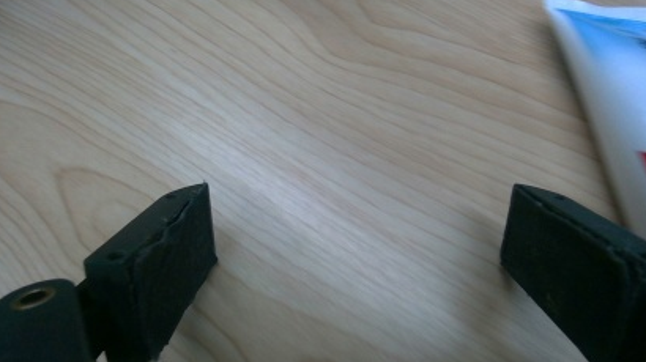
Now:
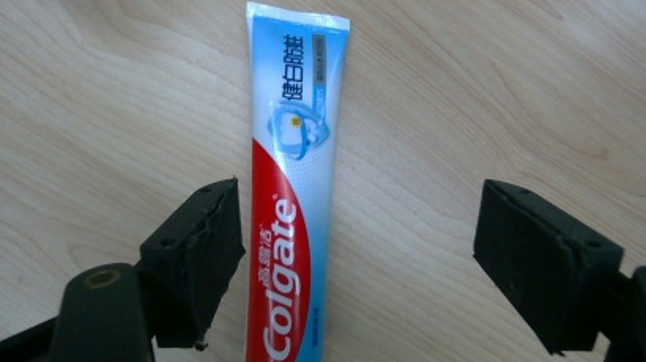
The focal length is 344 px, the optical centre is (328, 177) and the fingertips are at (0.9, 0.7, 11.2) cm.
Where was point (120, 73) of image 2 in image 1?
[372, 84]
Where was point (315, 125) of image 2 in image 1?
out of view
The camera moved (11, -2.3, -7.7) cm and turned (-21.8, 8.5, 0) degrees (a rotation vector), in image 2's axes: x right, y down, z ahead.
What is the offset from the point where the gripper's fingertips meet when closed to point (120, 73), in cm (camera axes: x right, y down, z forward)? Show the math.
Match in image 1: (372, 84)
Lens distortion: small
With the camera's turn undone = (372, 84) rotated by (21.8, -8.5, 0) degrees = (324, -80)
Parallax in x = 324 - 120 = 204 px
Pixels from centre = 324 - 328 = -4 px
Depth = (focal length * move right - pixels from centre * move ahead) / parallax = (344 * 11 - (-4) * (-7.7)) / 204 = (3784 - 30.8) / 204 = 3753.2 / 204 = 18.4 cm
Right of the camera: about -11.3 cm
Down from the camera: about -5.7 cm
From the fingertips = (right, down, depth) - fingertips = (-11.3, -5.7, 18.4) - (0.9, 0.7, 11.2) = (-12.2, -6.4, 7.2) cm
Between the fingers? no
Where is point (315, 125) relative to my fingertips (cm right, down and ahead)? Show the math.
Match in image 1: out of view, so can't triangulate
Depth: about 17.3 cm
Right of the camera = (x - centre x) * depth / focal length = (315 - 328) * 17.3 / 344 = -0.7 cm
Down from the camera = (y - centre y) * depth / focal length = (125 - 177) * 17.3 / 344 = -2.6 cm
From the fingertips = (right, down, depth) - fingertips = (-0.7, -2.6, 17.3) - (0.9, 0.7, 11.2) = (-1.6, -3.3, 6.1) cm
Between the fingers? no
